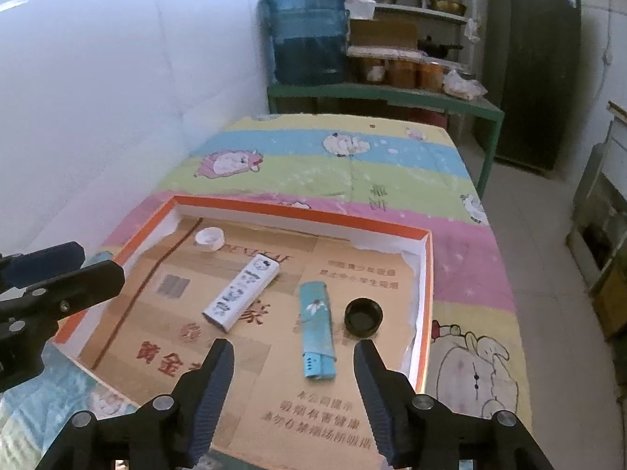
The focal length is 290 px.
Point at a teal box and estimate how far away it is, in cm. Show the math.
Position in the image: (317, 330)
Endpoints: (301, 332), (332, 329)
Span in pixels = √((332 - 301)² + (332 - 329)²) = 31 px
Actual span ≈ 2.3 cm
Depth = focal length × actual span / span in pixels = 290 × 2.3 / 31 = 21.5 cm
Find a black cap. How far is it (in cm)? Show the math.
Position in the image: (364, 316)
Endpoints: (344, 312), (380, 324)
Span in pixels = √((380 - 344)² + (324 - 312)²) = 38 px
Actual span ≈ 3.0 cm
Depth = focal length × actual span / span in pixels = 290 × 3.0 / 38 = 22.9 cm
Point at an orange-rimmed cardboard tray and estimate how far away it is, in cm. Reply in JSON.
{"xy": [425, 296], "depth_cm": 21.9}
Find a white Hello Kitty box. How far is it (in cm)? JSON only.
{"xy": [241, 290], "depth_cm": 24.2}
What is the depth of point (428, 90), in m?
0.79
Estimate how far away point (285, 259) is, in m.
0.29
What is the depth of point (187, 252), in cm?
30.0
